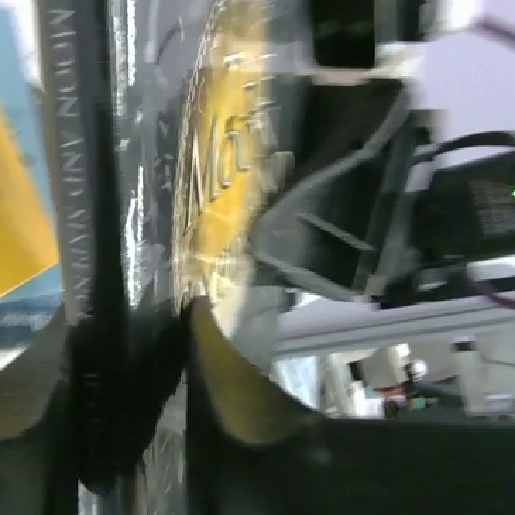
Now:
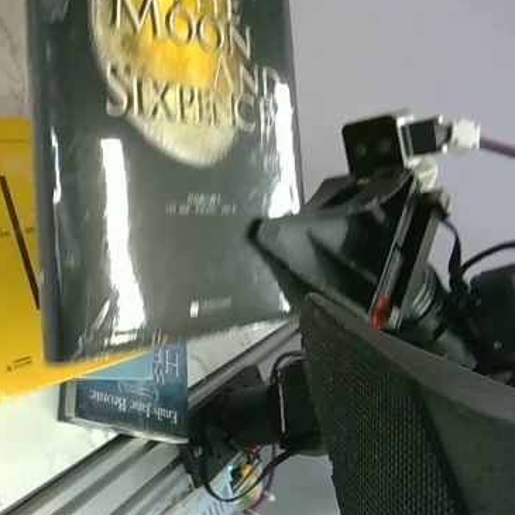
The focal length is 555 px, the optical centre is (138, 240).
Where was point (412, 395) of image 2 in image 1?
on the gripper
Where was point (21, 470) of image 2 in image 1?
out of view
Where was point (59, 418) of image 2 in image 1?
out of view
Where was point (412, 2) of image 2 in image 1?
out of view
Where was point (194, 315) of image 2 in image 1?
moved
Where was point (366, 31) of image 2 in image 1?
out of view
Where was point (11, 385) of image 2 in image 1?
out of view
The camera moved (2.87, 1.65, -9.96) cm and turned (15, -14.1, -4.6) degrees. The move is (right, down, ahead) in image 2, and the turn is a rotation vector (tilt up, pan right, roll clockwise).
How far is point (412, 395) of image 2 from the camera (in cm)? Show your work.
Match in image 1: it moves with the camera, so can't triangulate
Depth ≈ 8.8 cm
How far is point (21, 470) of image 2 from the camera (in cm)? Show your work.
Match in image 1: out of view, so can't triangulate
Depth ≈ 39.8 cm
